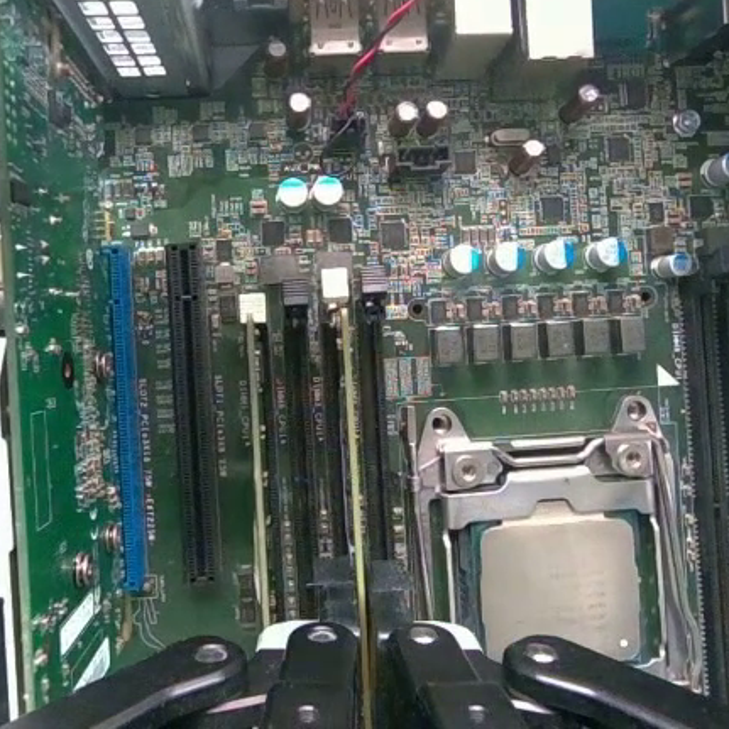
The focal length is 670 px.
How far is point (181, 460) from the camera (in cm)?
18.0
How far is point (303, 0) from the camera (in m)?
0.172
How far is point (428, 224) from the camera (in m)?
0.189
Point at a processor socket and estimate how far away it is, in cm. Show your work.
Location: (560, 567)
Edge pixels: (481, 581), (640, 581)
Size in the image = 640 − 481 = 159 px
Physical size ≈ 4.4 cm
Depth = focal length × physical size / size in the image = 670 × 4.4 / 159 = 18.5 cm
